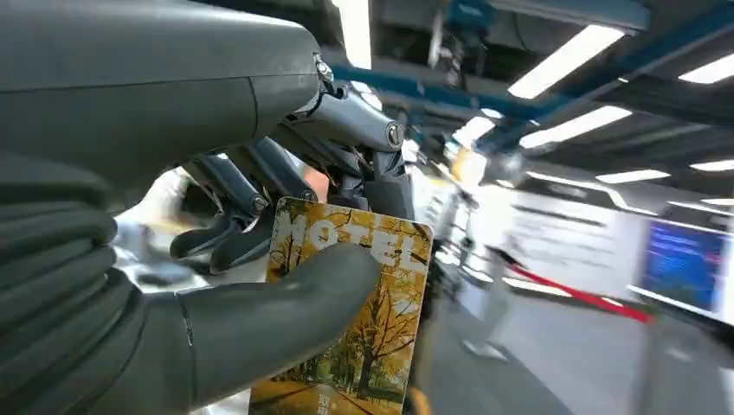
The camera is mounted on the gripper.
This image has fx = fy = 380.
What's the range from the camera to point x=438, y=211?
approx. 251 cm
What's the depth of point x=429, y=192 in this frame?
approx. 252 cm
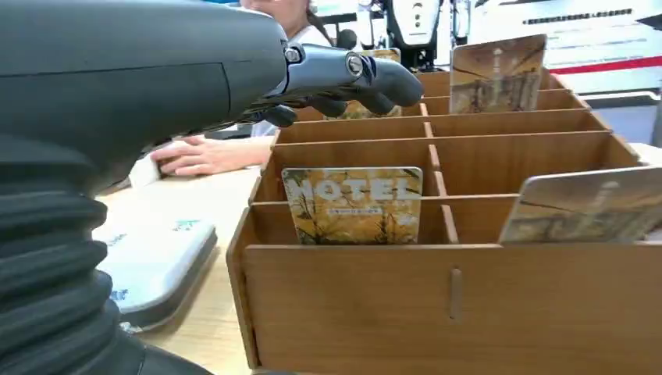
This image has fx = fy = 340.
What's the range from the camera to point x=581, y=259?
approx. 14 cm
What's the depth of point x=500, y=94 in this frame?
approx. 22 cm
